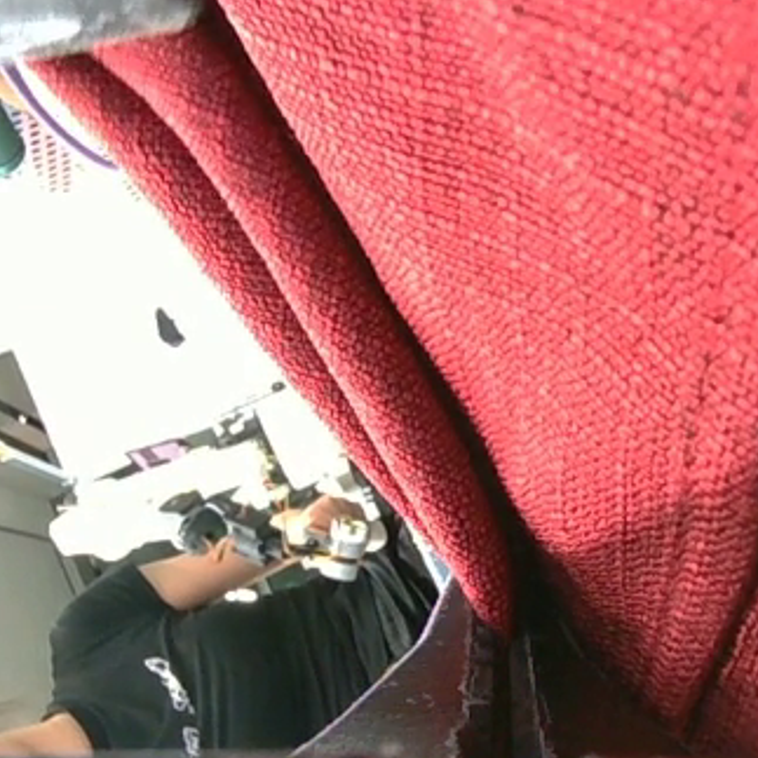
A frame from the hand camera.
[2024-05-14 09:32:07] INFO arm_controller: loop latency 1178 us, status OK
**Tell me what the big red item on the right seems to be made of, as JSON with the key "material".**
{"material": "woven fabric"}

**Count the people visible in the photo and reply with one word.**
One

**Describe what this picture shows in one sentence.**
A large piece of red woven fabric fills much of the view, with a person in a black T-shirt and a bright, cluttered room behind it.

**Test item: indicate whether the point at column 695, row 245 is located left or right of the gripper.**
Right.

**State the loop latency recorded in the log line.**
1178 us

